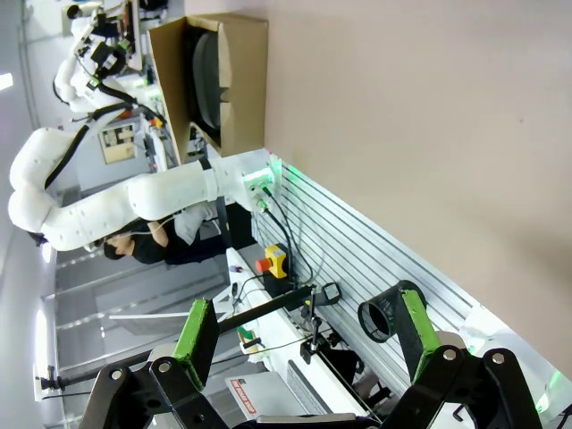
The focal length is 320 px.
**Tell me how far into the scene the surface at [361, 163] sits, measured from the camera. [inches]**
~15.1 inches

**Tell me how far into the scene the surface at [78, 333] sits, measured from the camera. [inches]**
~127.3 inches

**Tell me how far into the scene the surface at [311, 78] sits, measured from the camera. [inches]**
~16.3 inches

